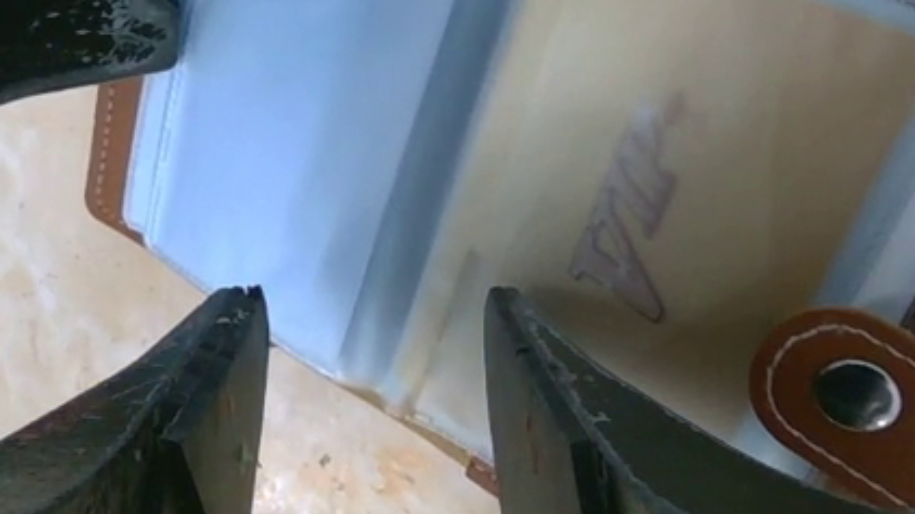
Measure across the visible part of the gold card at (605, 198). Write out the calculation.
Real size ≈ 5.5 cm
Edges: (469, 148), (823, 278)
Apparent size = sqrt((823 - 469)^2 + (278 - 148)^2) = 377 px
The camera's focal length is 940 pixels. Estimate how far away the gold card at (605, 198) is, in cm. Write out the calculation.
Depth = focal length * real size / apparent size = 940 * 5.5 / 377 = 13.7 cm
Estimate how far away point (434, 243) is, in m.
0.156
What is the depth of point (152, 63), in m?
0.174
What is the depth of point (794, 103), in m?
0.126
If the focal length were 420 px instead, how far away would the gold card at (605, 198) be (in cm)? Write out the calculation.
Depth = focal length * real size / apparent size = 420 * 5.5 / 377 = 6.1 cm
